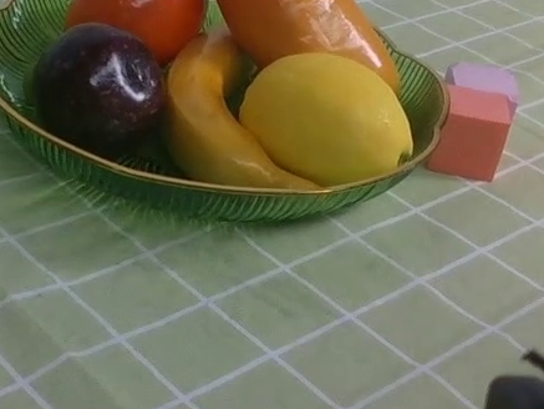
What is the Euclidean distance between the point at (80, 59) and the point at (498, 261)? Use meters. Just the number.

0.223

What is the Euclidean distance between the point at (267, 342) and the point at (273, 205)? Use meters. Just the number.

0.065

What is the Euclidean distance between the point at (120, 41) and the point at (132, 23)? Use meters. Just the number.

0.050

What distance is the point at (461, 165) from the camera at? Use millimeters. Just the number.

612

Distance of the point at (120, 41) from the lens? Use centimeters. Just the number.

52.4

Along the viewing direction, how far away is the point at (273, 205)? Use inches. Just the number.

20.1

